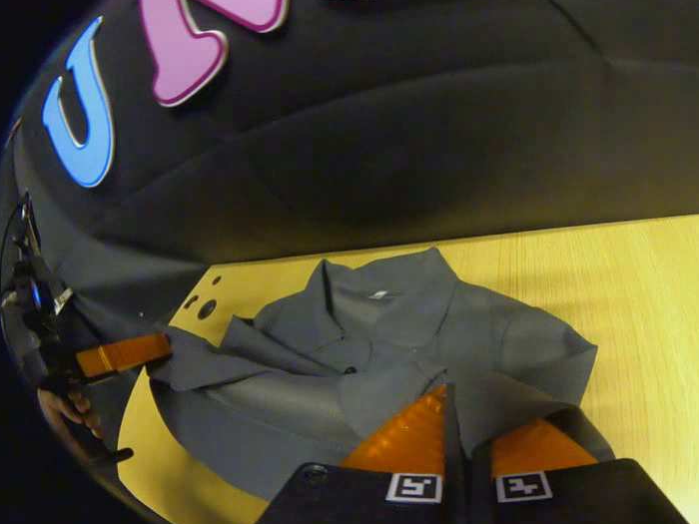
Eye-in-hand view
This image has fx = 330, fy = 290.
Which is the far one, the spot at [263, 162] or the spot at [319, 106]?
The spot at [263, 162].
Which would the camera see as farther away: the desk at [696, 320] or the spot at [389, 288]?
The spot at [389, 288].
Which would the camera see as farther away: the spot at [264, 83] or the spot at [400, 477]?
The spot at [264, 83].
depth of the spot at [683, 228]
21.7cm.
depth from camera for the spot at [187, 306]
67.7cm.
